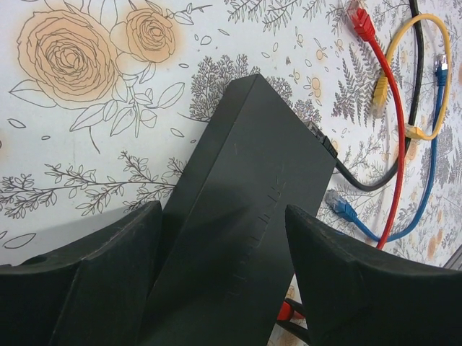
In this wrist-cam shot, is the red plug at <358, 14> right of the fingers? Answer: Yes.
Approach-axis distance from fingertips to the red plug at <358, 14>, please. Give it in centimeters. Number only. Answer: 18.8
